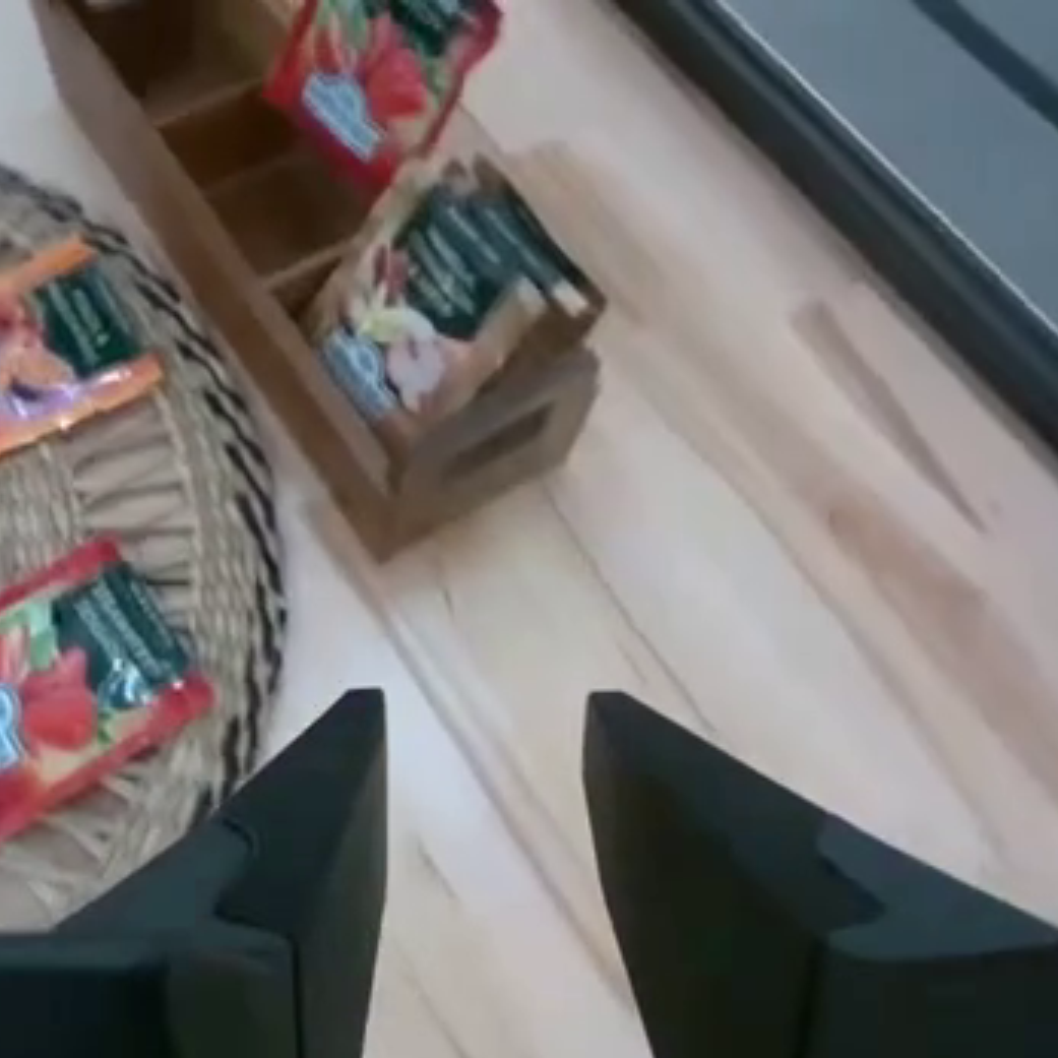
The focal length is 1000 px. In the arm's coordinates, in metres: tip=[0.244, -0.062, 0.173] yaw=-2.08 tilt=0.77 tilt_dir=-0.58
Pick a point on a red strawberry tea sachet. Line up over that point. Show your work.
Red strawberry tea sachet: pixel (379, 56)
Spot straight below the gripper: (390, 881)
Gap right in the image ≈ -0.010 m
Gap up in the image ≈ 0.243 m
Image right, in the arm's axes = (cos(yaw), sin(yaw)) = (cos(-2.08), sin(-2.08)) = (-0.487, -0.873)
Image up, in the arm's axes = (-sin(yaw), cos(yaw)) = (0.873, -0.487)
Move = gap right × image right + gap up × image up = -0.010 × (-0.487, -0.873) + 0.243 × (0.873, -0.487) = (0.217, -0.110) m
Goal = tip + move = (0.244, -0.062) + (0.217, -0.110) = (0.461, -0.172) m
Distance to move = √(0.217² + (-0.110)²) = 0.243 m
Lined up already (within 0.02 m)? 0.243 ≥ 0.02, so no
